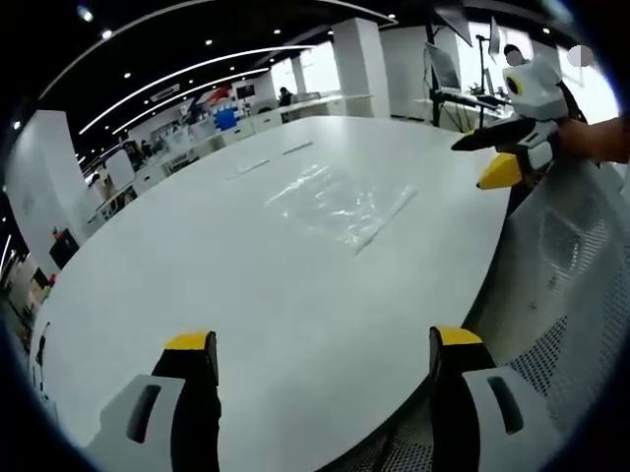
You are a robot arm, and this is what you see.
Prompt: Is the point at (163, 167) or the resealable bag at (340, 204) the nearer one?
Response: The resealable bag at (340, 204).

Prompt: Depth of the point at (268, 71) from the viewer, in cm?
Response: 465.0 centimetres.

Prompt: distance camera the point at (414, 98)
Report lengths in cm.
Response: 326.8 centimetres.

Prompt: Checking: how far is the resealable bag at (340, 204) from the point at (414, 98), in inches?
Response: 176.4 inches.

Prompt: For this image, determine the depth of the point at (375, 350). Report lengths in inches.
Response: 5.9 inches.

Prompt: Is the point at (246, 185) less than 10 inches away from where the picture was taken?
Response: No.

